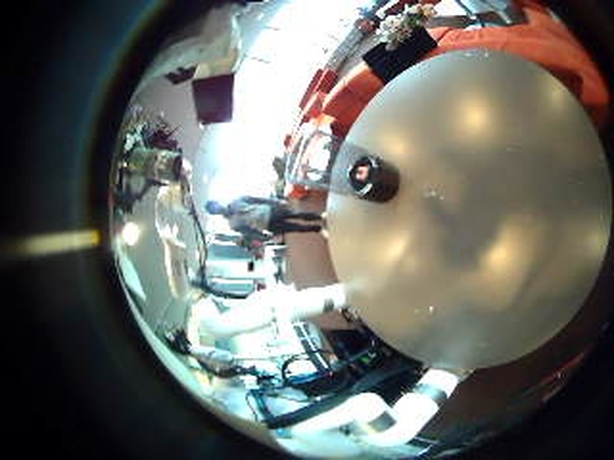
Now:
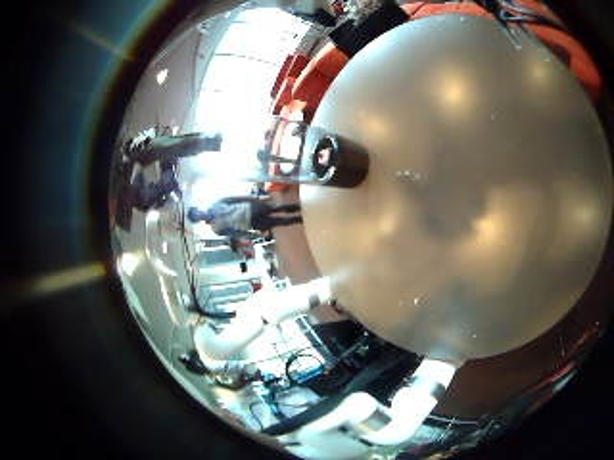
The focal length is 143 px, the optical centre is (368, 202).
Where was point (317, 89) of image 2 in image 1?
[347, 106]
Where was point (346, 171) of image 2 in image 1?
[380, 187]
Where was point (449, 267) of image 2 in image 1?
[463, 282]
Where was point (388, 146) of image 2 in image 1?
[417, 168]
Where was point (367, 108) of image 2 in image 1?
[400, 133]
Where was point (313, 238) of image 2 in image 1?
[336, 245]
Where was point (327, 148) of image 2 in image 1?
[365, 166]
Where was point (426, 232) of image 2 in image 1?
[445, 249]
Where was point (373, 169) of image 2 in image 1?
[402, 187]
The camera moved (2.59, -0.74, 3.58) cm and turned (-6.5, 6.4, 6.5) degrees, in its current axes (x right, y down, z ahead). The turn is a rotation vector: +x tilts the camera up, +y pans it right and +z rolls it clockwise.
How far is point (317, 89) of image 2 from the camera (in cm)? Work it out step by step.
In image 1: (347, 106)
Lens distortion: too large to triangulate
Depth by eye ≈ 122.5 cm
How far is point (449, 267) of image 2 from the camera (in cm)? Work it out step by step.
In image 1: (463, 282)
Lens distortion: too large to triangulate
Depth by eye ≈ 20.2 cm
